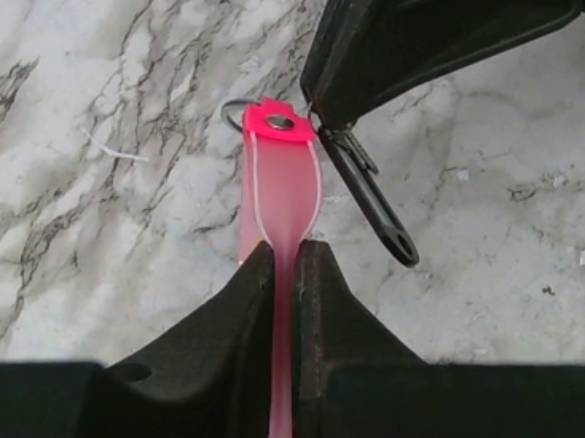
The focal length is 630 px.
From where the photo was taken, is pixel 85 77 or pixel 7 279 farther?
pixel 85 77

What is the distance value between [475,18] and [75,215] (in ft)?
0.712

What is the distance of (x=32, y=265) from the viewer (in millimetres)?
306

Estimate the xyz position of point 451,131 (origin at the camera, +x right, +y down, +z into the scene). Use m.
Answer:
(0.079, -0.044, 0.305)

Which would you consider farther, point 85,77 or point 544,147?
point 85,77

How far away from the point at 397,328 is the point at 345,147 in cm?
13.1

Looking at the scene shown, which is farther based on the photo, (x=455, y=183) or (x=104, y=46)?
(x=104, y=46)

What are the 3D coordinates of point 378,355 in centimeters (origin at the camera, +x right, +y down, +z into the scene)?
(1.1, 1.7, 8.0)

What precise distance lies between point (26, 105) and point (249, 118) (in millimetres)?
214

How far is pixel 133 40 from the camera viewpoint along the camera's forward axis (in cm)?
33.4

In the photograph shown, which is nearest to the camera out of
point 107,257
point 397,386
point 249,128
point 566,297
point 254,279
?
point 397,386

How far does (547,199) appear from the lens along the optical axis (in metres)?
0.292

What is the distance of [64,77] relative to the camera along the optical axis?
1.088ft

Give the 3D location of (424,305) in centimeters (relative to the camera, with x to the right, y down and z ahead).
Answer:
(6.0, 3.9, 28.5)

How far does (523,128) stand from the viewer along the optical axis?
0.302 meters

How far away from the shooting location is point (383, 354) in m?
0.081

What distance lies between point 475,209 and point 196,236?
0.134 m

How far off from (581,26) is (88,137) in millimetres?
262

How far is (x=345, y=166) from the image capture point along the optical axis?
0.581 ft

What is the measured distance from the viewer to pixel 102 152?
0.319 metres

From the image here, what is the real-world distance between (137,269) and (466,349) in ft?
0.511

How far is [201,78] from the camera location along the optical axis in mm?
325

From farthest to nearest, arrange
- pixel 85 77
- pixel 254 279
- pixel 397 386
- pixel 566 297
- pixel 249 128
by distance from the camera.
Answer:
pixel 85 77 > pixel 566 297 > pixel 249 128 > pixel 254 279 > pixel 397 386
